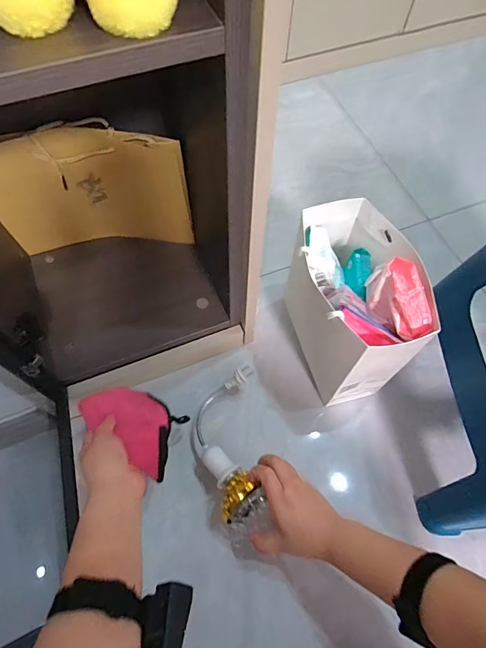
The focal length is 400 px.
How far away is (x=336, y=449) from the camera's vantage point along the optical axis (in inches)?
25.10

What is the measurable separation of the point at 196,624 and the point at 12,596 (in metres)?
0.29

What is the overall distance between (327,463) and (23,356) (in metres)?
0.47

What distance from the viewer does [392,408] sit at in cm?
67.8

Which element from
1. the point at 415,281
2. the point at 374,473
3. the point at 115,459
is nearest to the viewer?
the point at 115,459

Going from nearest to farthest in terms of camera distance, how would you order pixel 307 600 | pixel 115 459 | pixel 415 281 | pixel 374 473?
pixel 115 459, pixel 415 281, pixel 307 600, pixel 374 473

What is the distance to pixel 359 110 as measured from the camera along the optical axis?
1.05m

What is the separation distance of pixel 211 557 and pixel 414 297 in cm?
46.4

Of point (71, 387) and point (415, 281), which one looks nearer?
point (415, 281)

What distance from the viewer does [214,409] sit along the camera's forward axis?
26.02 inches

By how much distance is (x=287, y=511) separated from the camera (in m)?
0.48

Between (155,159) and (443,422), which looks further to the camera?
(443,422)

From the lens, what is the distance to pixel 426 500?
59.9 centimetres

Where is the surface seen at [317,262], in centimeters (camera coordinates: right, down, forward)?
(10.3, -8.4, 55.1)

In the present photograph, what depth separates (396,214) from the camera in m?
0.90

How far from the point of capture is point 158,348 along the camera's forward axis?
0.68 meters

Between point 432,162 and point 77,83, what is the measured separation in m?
0.93

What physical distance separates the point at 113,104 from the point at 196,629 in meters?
0.75

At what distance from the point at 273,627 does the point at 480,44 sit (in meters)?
1.41

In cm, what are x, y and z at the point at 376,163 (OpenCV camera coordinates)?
(30.7, -36.8, 92.8)

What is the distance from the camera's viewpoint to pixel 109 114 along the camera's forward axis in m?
0.58

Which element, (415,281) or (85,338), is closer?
(415,281)

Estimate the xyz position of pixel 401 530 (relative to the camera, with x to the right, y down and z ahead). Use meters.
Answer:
(0.237, 0.309, 0.590)
